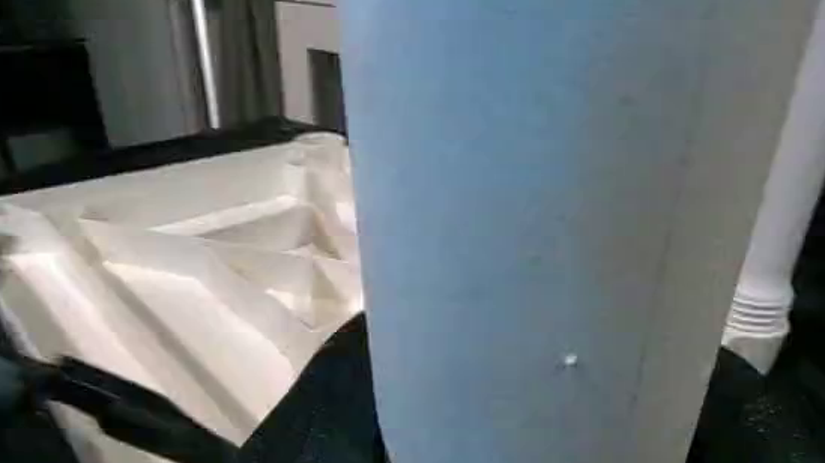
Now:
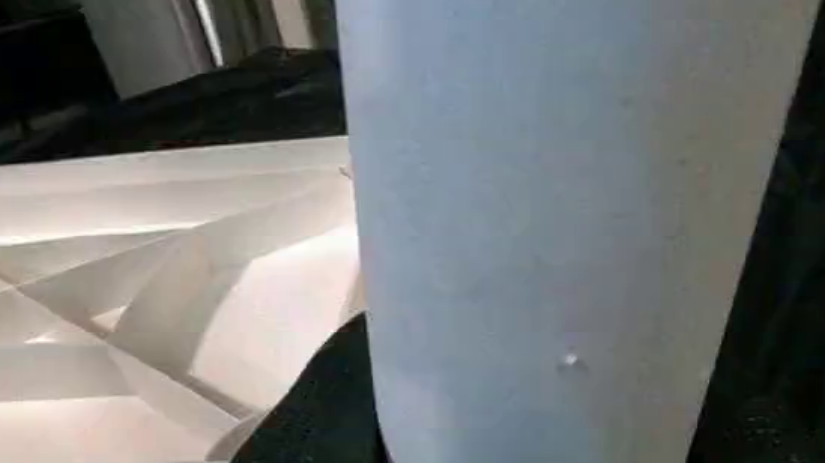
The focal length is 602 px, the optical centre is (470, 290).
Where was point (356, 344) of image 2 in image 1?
on the gripper
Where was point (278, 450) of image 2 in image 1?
on the gripper
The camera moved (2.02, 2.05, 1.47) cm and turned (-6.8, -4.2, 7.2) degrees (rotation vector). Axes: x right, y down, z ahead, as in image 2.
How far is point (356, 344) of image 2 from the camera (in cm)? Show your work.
In image 1: it moves with the camera, so can't triangulate
Estimated depth ~ 8.3 cm
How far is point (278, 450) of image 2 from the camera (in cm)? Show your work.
In image 1: it moves with the camera, so can't triangulate
Estimated depth ~ 6.5 cm
